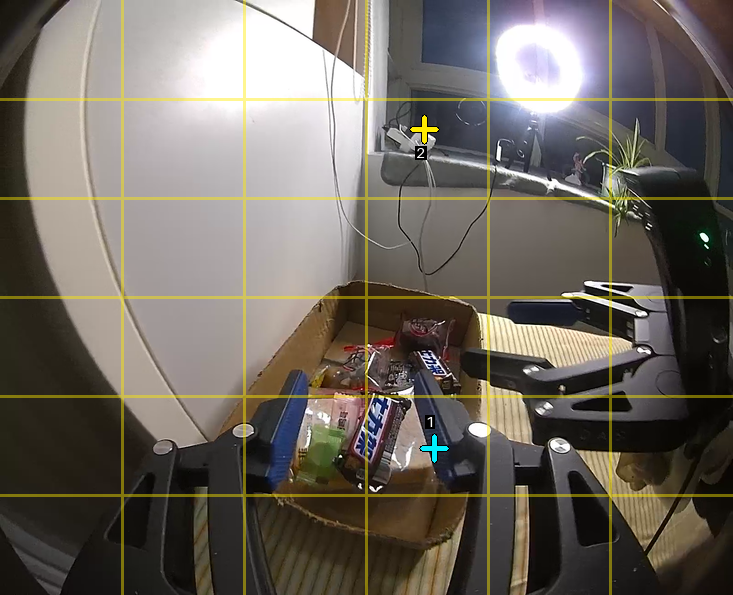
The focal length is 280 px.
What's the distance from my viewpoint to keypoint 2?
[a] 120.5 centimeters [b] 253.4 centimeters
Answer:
[a] 120.5 centimeters
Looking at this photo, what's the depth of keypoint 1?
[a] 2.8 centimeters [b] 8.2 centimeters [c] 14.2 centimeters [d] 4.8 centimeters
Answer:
[b] 8.2 centimeters
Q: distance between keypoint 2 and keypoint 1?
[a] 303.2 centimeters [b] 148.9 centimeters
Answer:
[b] 148.9 centimeters
